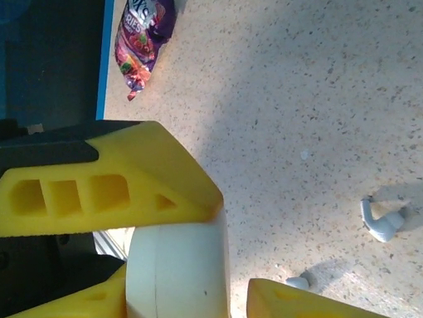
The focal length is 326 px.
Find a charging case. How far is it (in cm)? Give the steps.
Pixel: (175, 287)
Endpoints: (126, 288), (229, 282)
Apparent size = sqrt((229 - 126)^2 + (288 - 282)^2) = 103 px
Physical size ≈ 2.6 cm
Distance = focal length * physical size / apparent size = 326 * 2.6 / 103 = 8.2 cm
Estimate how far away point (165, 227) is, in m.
0.087
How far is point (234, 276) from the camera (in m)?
0.362
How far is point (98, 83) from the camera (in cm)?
67.4
